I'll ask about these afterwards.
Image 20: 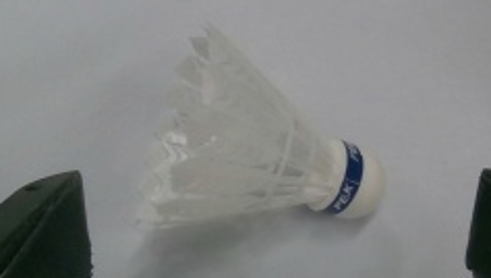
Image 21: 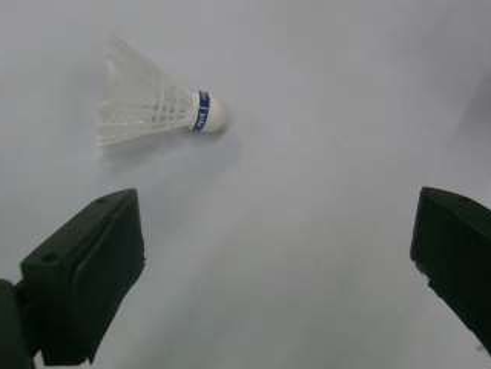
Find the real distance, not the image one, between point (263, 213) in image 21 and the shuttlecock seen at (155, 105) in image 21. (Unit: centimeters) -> Somewhere around 9.5 cm.
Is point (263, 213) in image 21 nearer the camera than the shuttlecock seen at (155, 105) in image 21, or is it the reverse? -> That would be the shuttlecock seen at (155, 105) in image 21.
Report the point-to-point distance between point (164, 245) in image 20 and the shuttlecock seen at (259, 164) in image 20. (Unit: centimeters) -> Best guess: 4.8 cm.
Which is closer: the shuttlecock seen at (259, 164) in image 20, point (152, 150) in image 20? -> The shuttlecock seen at (259, 164) in image 20 is the nearer one.
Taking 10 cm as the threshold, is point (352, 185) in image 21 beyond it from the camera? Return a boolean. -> True
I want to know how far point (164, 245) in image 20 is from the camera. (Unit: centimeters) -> It's roughly 14.7 cm from the lens.
